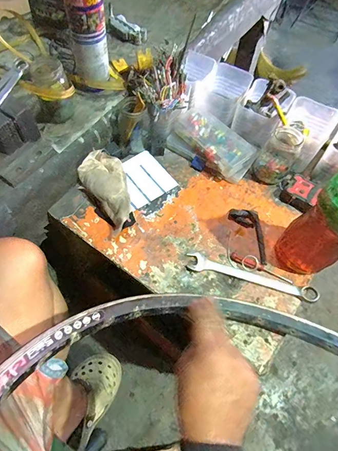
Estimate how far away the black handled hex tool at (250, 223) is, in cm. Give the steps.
Edge pixels: (229, 210), (266, 264)
True span across the line of sight ≈ 11.3 cm
Span in pixels = √((266 − 229)² + (264 − 210)²) = 65 px
Focal length ≈ 310 px
Depth = focal length × true span ÷ span in pixels = 310 × 11.3 ÷ 65 = 53.9 cm
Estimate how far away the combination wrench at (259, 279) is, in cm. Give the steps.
Edge pixels: (186, 255), (320, 296)
True span across the line of sight ≈ 22.5 cm
Span in pixels = √((320 − 186)² + (296 − 255)²) = 140 px
Depth = focal length × true span ÷ span in pixels = 310 × 22.5 ÷ 140 = 49.8 cm
